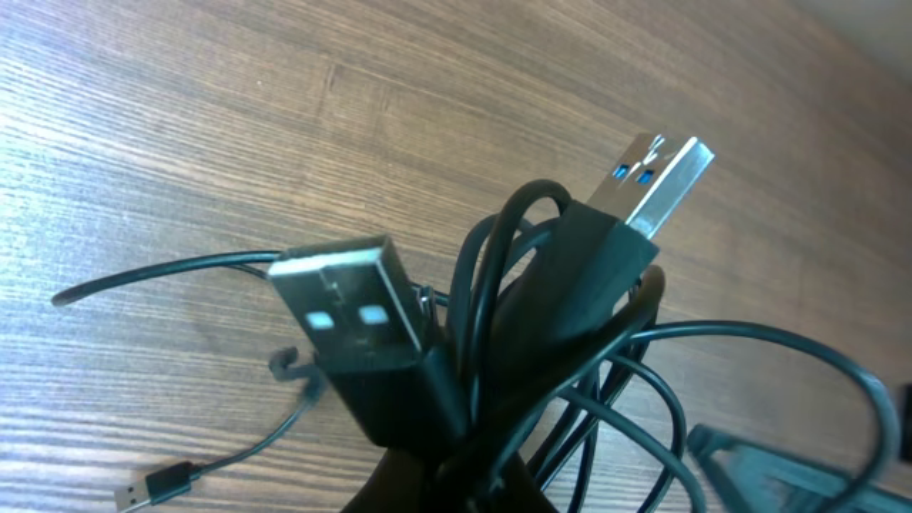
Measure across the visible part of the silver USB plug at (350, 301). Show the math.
Real size: about 1.8 cm
Opposite edges: (290, 310), (413, 292)
Apparent size = sqrt((413 - 290)^2 + (310 - 292)^2) = 124 px
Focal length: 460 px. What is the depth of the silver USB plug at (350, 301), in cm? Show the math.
Distance from the camera = focal length * real size / apparent size = 460 * 1.8 / 124 = 6.7 cm
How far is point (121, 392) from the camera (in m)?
0.224
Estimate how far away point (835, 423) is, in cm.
45.8
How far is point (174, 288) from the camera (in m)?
0.238
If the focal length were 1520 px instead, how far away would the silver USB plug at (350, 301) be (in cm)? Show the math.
Distance from the camera = focal length * real size / apparent size = 1520 * 1.8 / 124 = 22.1 cm
